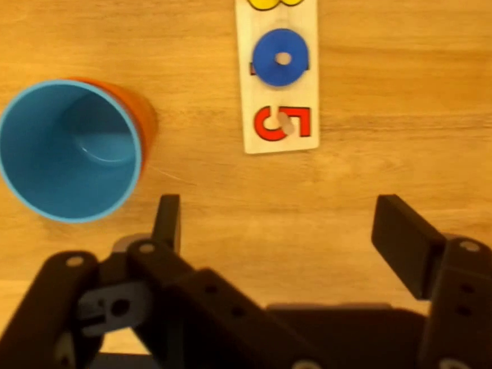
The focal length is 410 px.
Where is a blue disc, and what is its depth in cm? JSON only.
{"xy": [280, 41], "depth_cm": 27.5}
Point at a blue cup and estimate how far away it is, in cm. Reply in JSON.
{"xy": [67, 131], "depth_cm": 31.0}
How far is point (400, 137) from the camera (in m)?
0.308
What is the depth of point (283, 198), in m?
0.327
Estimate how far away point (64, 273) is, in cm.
10.3
